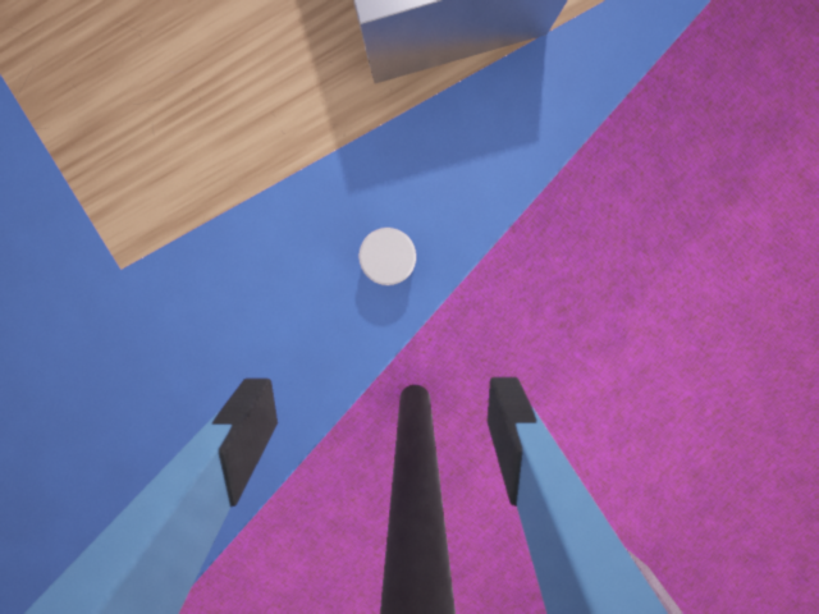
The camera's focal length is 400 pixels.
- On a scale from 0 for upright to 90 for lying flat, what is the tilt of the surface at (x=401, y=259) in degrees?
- 90°
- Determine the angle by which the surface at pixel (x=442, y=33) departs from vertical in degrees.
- 0°
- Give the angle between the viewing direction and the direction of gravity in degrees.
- 8°
